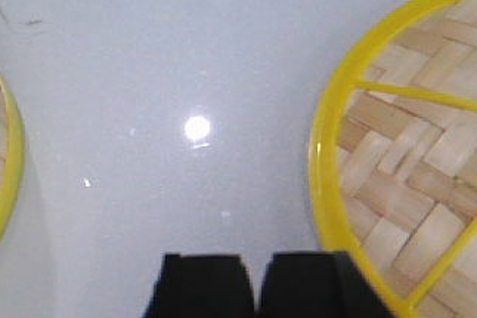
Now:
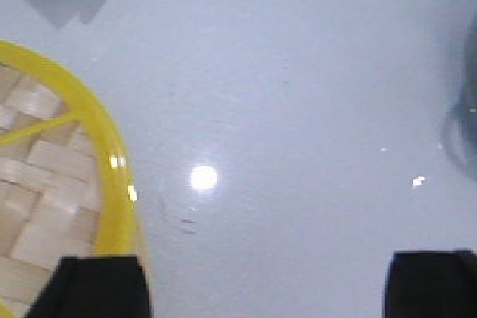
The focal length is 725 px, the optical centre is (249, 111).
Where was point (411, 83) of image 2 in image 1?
out of view
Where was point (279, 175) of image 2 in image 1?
out of view
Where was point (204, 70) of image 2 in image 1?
out of view
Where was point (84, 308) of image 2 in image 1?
on the gripper
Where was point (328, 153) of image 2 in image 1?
out of view
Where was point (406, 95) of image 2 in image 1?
out of view
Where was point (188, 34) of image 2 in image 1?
out of view
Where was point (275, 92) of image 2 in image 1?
out of view
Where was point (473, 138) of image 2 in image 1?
out of view
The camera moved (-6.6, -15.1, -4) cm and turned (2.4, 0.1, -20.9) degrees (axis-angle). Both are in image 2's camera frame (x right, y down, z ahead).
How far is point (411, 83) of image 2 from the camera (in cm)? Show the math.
In image 1: out of view, so can't triangulate
Depth ≈ 55.8 cm
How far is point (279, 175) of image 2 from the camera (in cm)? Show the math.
In image 1: out of view, so can't triangulate
Depth ≈ 50.8 cm
